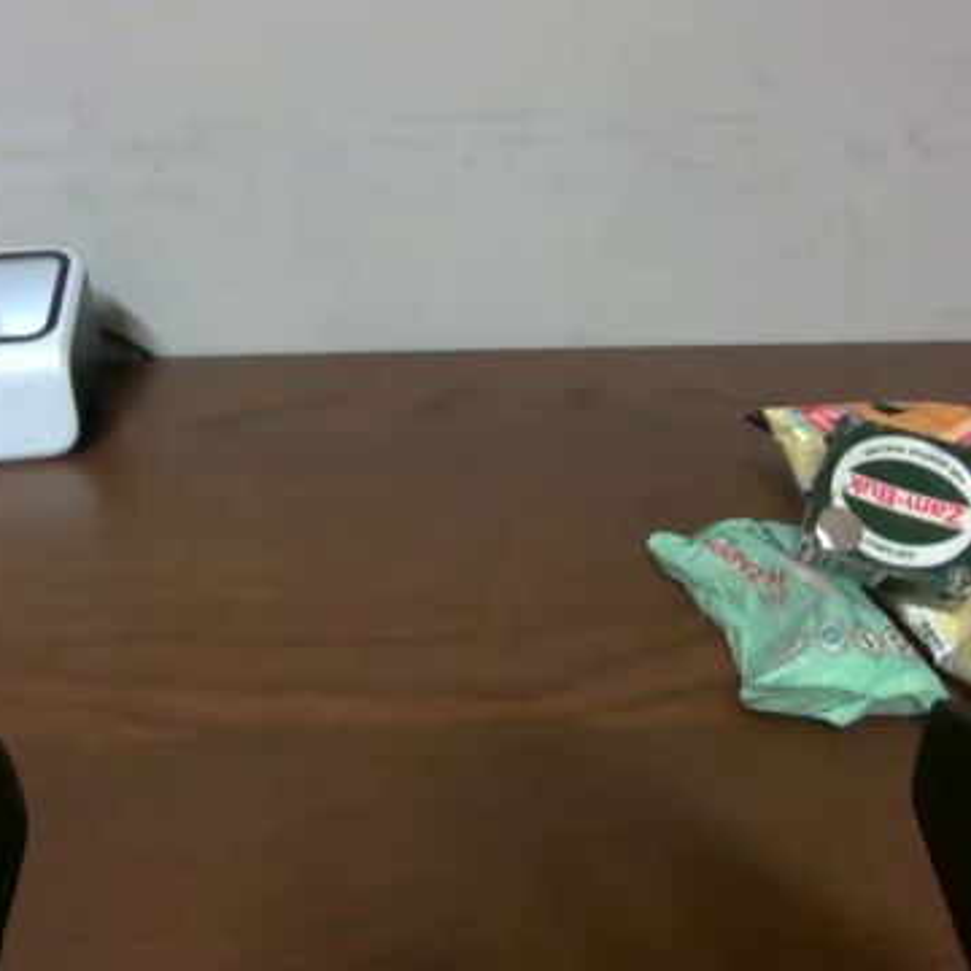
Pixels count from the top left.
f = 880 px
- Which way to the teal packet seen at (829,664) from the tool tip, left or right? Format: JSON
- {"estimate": "right"}
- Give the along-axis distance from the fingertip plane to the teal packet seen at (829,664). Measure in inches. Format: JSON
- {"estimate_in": 7.2}
